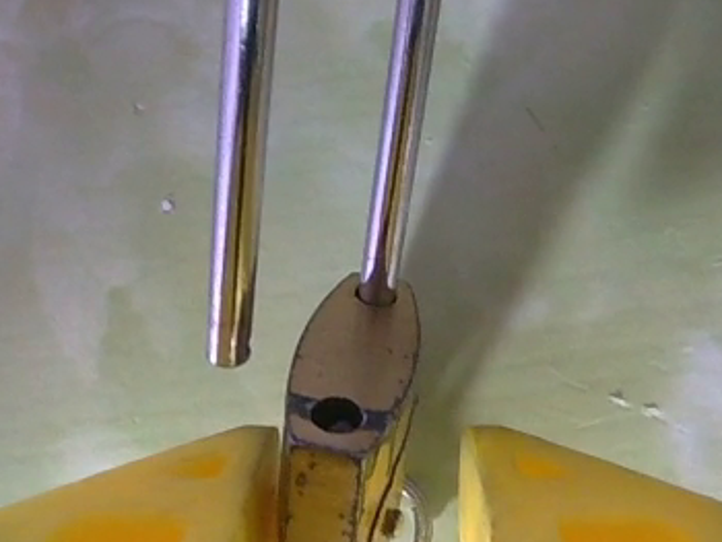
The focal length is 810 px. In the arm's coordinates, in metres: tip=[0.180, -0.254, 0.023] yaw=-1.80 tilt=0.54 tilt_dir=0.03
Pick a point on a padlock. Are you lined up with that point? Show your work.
Padlock: pixel (349, 475)
Spot straight below the gripper: (368, 417)
Error right in the image ≈ 0.000 m
Error up in the image ≈ 0.000 m
Image right, in the arm's axes = (cos(yaw), sin(yaw)) = (cos(-1.80), sin(-1.80)) = (-0.227, -0.974)
Image up, in the arm's axes = (-sin(yaw), cos(yaw)) = (0.974, -0.227)
Move = error right · image right + error up · image up = 0.000 · (-0.227, -0.974) + 0.000 · (0.974, -0.227) = (0.000, 0.000) m
Goal = tip + move = (0.180, -0.254) + (0.000, 0.000) = (0.180, -0.254) m
Length of the move = √(0.000² + 0.000²) = 0.000 m
Lined up (within 0.02 m)? 0.000 < 0.02, so yes
